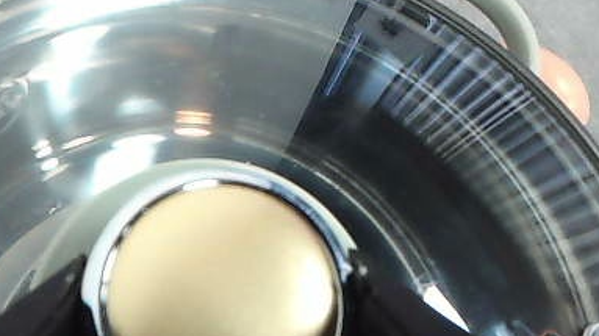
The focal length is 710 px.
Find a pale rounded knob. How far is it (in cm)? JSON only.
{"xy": [225, 297], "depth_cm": 10.6}
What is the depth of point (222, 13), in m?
0.226
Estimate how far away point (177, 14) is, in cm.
22.5
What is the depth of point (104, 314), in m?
0.108
